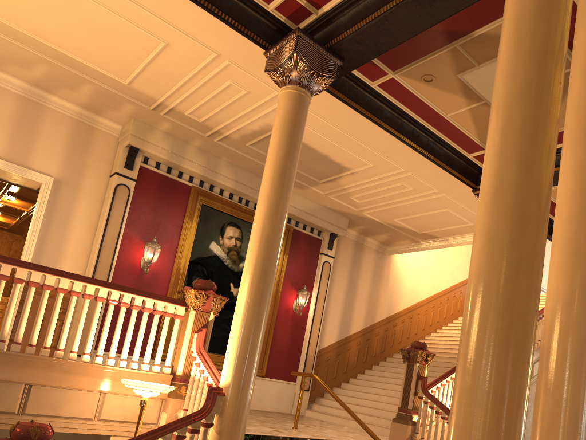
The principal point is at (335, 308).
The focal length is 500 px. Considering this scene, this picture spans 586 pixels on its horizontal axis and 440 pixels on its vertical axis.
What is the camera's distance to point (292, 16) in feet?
18.2

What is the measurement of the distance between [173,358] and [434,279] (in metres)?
10.6

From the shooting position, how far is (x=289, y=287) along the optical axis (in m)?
11.4

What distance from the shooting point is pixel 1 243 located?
12.5m

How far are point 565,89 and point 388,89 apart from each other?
2.16 meters

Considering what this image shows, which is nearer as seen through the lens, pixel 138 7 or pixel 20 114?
pixel 138 7

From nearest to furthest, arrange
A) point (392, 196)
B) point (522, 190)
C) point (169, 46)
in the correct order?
point (522, 190)
point (169, 46)
point (392, 196)

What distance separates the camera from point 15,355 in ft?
15.8

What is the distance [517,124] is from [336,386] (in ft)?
34.7

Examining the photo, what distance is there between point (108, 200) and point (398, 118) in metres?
5.21

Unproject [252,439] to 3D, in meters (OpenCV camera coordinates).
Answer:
(-0.99, 1.65, 6.31)

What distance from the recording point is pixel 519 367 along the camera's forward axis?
227 cm

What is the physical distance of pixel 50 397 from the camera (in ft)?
16.6

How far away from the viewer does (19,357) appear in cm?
484

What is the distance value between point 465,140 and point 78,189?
6.58m

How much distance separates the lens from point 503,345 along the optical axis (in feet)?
7.45

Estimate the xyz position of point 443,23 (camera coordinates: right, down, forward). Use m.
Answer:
(1.14, -3.03, 5.29)

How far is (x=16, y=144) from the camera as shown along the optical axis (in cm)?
812

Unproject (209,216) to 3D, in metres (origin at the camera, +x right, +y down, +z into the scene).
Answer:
(-2.51, -1.86, 10.08)

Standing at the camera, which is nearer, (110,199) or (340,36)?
(340,36)

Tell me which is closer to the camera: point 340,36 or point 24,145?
point 340,36

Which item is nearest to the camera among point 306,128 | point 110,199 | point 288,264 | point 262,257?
point 262,257

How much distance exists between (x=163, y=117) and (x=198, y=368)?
5053 millimetres
